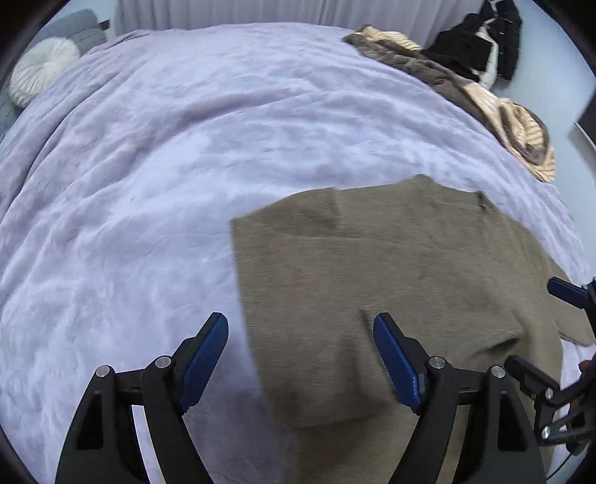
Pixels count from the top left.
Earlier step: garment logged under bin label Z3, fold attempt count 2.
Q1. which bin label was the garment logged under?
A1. bin label Z3

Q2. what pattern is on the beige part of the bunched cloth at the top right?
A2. dark stripes

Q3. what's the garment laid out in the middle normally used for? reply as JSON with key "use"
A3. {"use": "worn on the upper body as clothing"}

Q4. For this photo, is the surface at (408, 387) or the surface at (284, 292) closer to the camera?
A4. The surface at (408, 387)

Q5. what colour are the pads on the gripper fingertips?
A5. The fingertip pads are dark blue.

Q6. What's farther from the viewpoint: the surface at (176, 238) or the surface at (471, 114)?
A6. The surface at (471, 114)

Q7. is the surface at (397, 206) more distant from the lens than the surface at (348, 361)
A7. Yes

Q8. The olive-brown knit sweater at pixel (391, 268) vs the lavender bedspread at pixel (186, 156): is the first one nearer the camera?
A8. Yes

